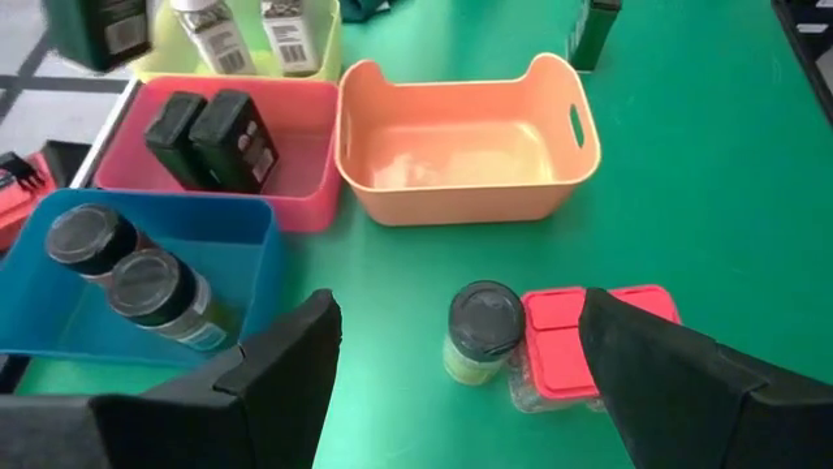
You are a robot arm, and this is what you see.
- If you ran np.fliplr on the photo, which side would the magenta blocks at <560, 358> appear on, left or right?
= left
- Relative to the magenta blocks at <560, 358>, does the gripper go toward or away from it when sliding slightly right in the camera's view?
= toward
